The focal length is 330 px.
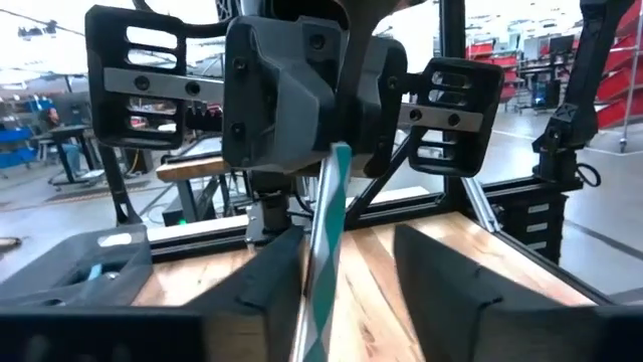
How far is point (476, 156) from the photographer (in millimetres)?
166

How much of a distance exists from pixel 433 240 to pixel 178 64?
0.426 ft

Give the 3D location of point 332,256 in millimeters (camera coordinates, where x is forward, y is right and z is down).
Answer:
(91, 2, 20)

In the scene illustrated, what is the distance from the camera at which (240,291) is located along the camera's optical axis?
0.204 feet

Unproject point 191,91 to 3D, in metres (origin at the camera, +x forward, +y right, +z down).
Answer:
(0.142, -0.058, -0.041)

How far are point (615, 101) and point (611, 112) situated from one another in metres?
0.134

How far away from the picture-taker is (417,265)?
0.282ft

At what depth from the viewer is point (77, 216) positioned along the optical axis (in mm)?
3674

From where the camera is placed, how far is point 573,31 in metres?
4.728

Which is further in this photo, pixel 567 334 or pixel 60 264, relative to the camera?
pixel 60 264

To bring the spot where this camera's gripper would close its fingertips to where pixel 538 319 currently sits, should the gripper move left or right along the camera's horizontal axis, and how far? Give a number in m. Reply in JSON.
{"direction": "right", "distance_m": 0.021}

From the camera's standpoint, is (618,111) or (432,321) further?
(618,111)

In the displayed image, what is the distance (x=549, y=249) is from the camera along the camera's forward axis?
0.692 meters

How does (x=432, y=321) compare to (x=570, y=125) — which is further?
(x=570, y=125)

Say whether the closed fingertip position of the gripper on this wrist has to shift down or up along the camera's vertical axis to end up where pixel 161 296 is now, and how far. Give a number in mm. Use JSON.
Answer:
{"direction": "down", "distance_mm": 154}

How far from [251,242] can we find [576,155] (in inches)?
26.93

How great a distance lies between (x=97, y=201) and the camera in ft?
13.699

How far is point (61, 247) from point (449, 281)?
2.202 feet

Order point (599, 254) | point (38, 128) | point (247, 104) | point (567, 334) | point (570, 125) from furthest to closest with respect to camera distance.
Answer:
point (38, 128), point (599, 254), point (570, 125), point (247, 104), point (567, 334)

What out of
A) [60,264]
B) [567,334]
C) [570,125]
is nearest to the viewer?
[567,334]

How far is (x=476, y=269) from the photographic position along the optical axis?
0.073m

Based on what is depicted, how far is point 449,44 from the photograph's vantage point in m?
0.568

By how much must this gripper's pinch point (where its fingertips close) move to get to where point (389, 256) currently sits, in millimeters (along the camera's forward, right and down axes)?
(418, 96, 99)

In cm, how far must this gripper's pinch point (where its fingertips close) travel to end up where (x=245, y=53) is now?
8.2

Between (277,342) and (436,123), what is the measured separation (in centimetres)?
12.9

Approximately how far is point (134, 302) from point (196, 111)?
46.4 centimetres

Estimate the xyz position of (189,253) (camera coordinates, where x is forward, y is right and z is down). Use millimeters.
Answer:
(613, -254, 132)
